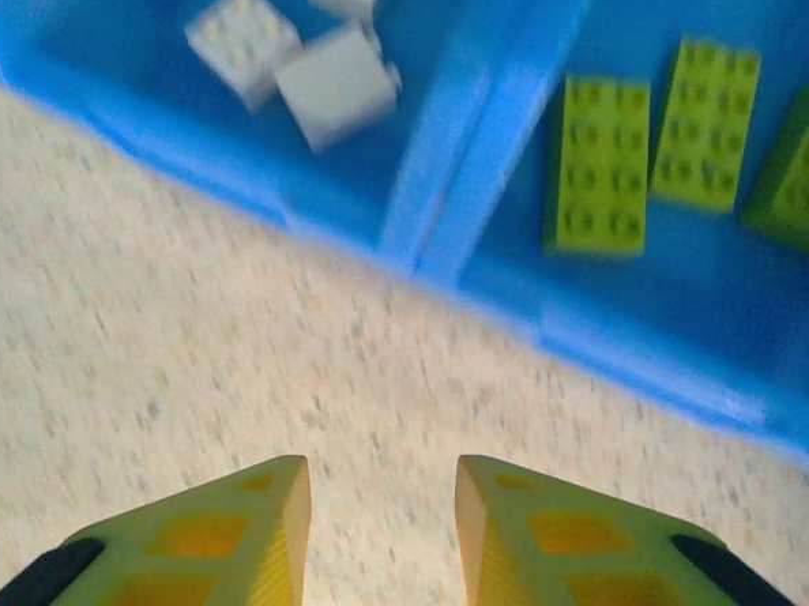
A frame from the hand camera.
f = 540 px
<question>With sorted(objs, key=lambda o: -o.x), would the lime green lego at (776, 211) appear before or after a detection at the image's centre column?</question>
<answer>Before</answer>
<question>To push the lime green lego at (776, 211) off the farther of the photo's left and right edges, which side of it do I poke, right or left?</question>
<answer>Right</answer>
